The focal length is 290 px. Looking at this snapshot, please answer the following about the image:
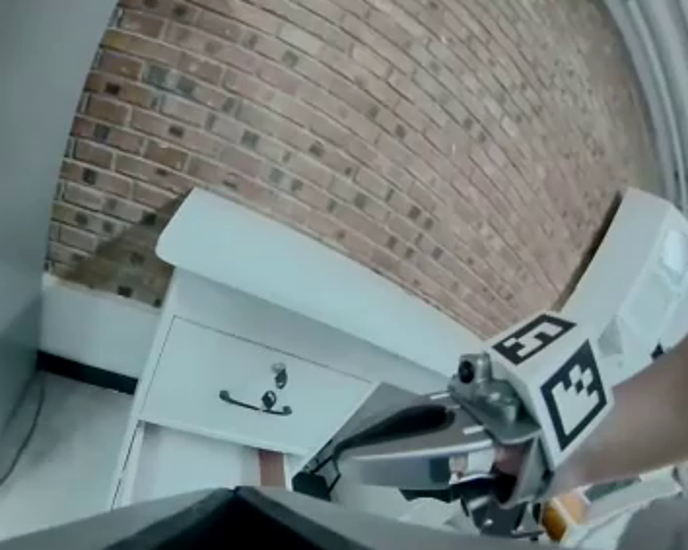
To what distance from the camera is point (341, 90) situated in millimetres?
803

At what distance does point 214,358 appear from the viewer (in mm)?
327

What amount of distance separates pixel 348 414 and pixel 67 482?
0.75 meters

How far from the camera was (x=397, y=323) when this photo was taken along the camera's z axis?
489 mm

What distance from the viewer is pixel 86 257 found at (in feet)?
2.09

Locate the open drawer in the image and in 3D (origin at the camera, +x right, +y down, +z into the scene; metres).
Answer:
(187, 471), at (-0.278, 0.372, 0.418)

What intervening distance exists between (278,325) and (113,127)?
27.40 inches

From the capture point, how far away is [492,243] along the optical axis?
125.5 cm

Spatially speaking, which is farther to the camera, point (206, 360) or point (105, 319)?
point (105, 319)

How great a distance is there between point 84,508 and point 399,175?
1.31 meters

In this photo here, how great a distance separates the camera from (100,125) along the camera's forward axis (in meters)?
0.56

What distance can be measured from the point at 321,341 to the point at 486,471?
243 mm

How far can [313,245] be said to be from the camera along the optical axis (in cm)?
78.1

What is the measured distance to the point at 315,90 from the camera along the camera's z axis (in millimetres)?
775

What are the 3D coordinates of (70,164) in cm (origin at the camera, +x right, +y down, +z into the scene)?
(-65.8, -34.2, 55.0)

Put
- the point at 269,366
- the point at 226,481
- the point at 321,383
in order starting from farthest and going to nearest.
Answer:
the point at 226,481, the point at 321,383, the point at 269,366

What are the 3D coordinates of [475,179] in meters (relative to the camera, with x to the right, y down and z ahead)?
(0.470, -0.341, 1.100)

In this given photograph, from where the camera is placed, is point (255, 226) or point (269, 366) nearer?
point (269, 366)
